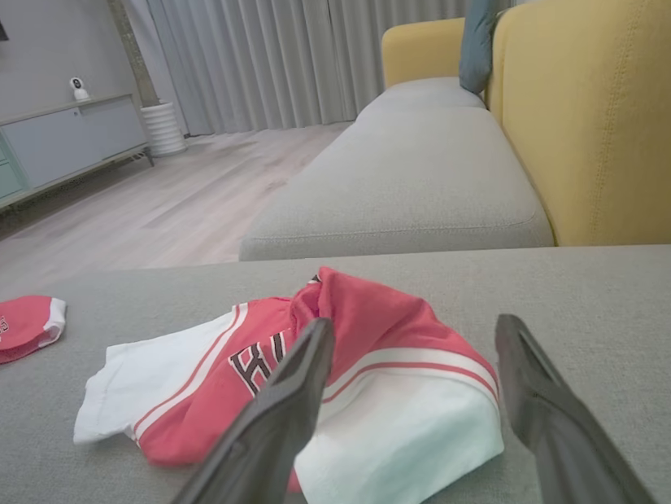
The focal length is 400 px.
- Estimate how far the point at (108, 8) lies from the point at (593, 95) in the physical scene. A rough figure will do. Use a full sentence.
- The distance of the point at (593, 95) from the point at (108, 8) is about 3915 mm.
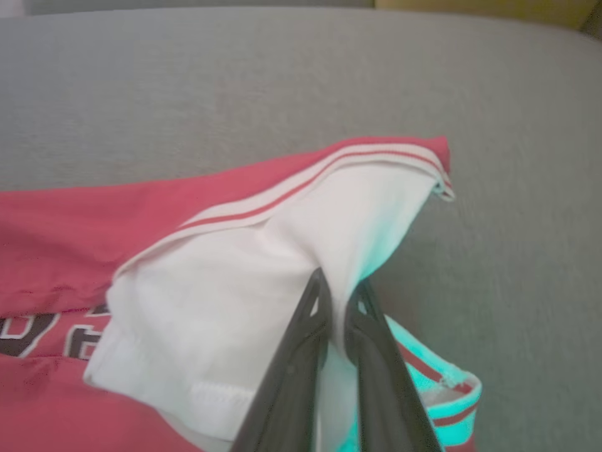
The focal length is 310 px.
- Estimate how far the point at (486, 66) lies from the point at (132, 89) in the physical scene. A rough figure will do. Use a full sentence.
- The distance of the point at (132, 89) from the point at (486, 66) is about 324 mm.
